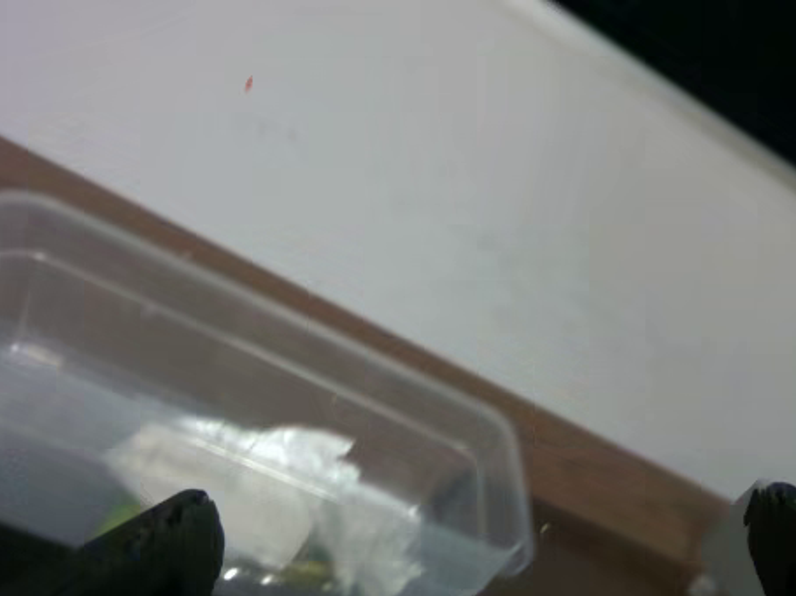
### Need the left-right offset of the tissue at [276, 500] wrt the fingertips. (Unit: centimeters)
left: 9.9 cm

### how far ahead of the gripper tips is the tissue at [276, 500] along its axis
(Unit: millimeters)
about 135 mm

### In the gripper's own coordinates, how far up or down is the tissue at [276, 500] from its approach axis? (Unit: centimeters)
down: 12.7 cm

